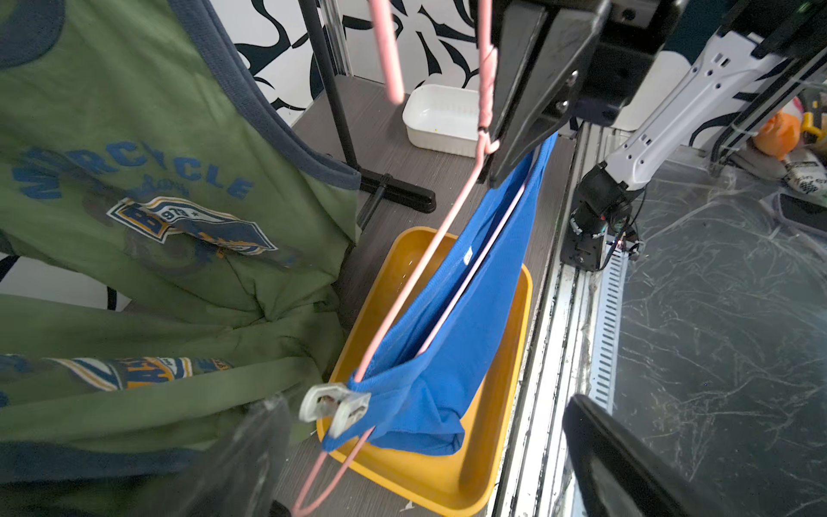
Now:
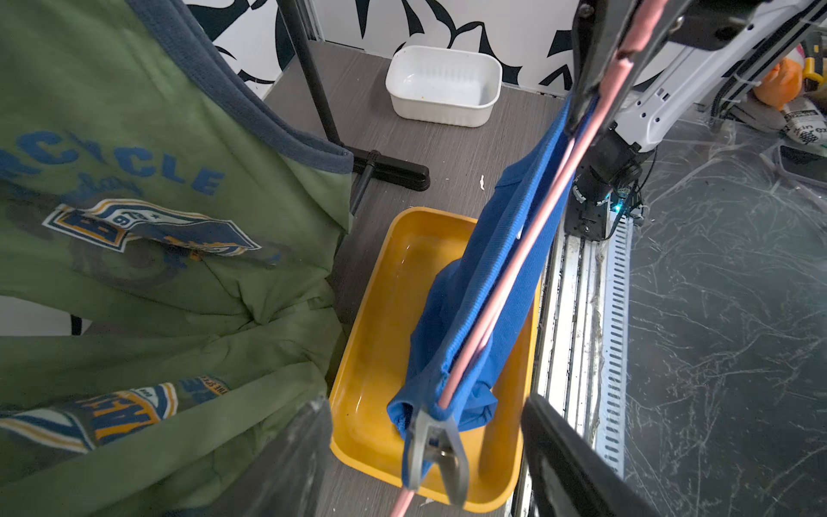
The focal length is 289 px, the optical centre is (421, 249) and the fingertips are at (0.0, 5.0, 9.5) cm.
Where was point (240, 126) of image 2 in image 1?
[270, 145]
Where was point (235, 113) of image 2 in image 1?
[267, 135]
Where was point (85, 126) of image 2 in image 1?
[156, 140]
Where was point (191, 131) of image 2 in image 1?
[232, 147]
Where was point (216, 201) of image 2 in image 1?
[245, 205]
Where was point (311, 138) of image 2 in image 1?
[327, 159]
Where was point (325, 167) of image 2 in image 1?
[336, 183]
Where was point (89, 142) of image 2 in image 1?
[157, 151]
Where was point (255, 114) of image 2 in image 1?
[282, 137]
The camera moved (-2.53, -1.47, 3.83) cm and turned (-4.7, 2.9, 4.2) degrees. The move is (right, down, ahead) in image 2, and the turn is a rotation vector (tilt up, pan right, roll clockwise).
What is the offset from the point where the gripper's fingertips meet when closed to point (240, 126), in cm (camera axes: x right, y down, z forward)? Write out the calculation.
Same point in image 1: (270, 145)
Lens distortion: small
Without the rotation = (270, 145) rotated by (4.7, -2.9, -4.2) degrees = (237, 127)
Shift in x = 237 - 240 = -3 px, too small to triangulate
Depth ≈ 21.2 cm
Right of the camera ≈ -13.4 cm
Down from the camera ≈ -8.5 cm
From the fingertips = (right, down, depth) - fingertips = (-13.4, -8.5, 21.2) - (0.0, 5.0, 9.5) = (-13.4, -13.5, 11.7) cm
If I closed now, would that point be between the fingertips? no
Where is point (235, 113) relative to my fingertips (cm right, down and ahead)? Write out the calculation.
Same point in image 1: (267, 135)
Lens distortion: small
Without the rotation = (267, 135) rotated by (4.7, -2.9, -4.2) degrees = (232, 116)
Shift in x = 232 - 235 = -3 px, too small to triangulate
Depth ≈ 20.2 cm
Right of the camera ≈ -13.1 cm
Down from the camera ≈ -8.9 cm
From the fingertips = (right, down, depth) - fingertips = (-13.1, -8.9, 20.2) - (0.0, 5.0, 9.5) = (-13.1, -13.9, 10.7) cm
If I closed now, would that point be between the fingertips? no
